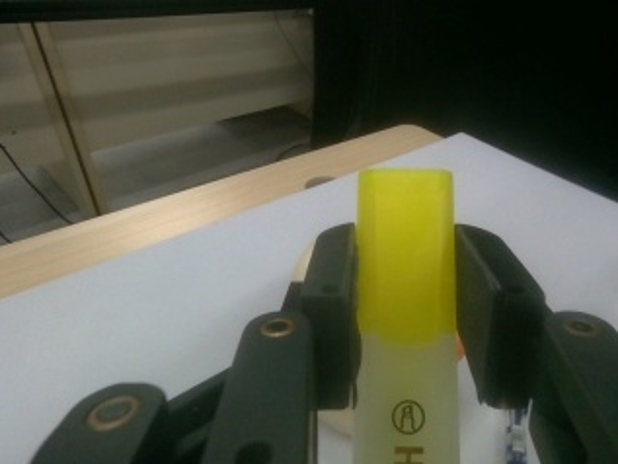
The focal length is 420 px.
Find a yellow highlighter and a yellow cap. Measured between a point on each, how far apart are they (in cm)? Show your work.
Yellow highlighter: at (406, 429), depth ≈ 8.4 cm
Yellow cap: at (406, 197), depth ≈ 9.4 cm
Gap in the image plane ≈ 4.7 cm
Depth gap = 9.4 - 8.4 = 1.0 cm
Total distance = √(gap in the image plane² + depth gap²) = √(4.7² + 1.0²) = 4.8 cm
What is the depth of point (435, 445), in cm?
8.3
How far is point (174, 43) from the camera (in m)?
1.37
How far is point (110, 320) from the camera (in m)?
0.30
